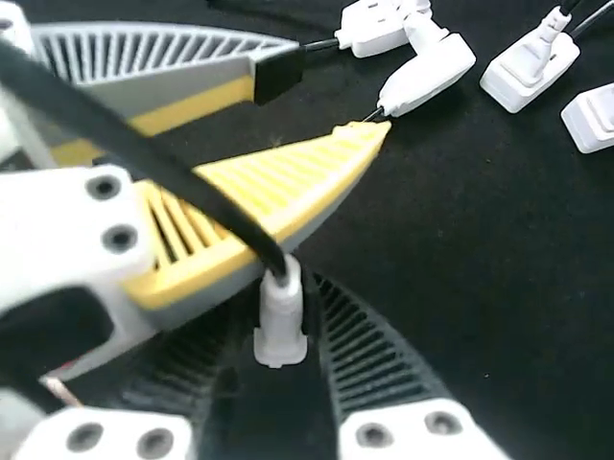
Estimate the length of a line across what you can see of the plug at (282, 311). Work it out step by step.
Real size ≈ 1.1 cm
Endpoints: (259, 311), (302, 311)
Size in the image = 302 − 259 = 43 px
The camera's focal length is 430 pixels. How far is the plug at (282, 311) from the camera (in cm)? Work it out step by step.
Distance = focal length × real size ÷ size in the image = 430 × 1.1 ÷ 43 = 11.0 cm
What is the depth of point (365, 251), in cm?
23.8
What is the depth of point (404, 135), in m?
0.256
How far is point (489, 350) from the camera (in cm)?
22.0
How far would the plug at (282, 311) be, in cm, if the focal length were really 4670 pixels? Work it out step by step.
Distance = focal length × real size ÷ size in the image = 4670 × 1.1 ÷ 43 = 119.5 cm
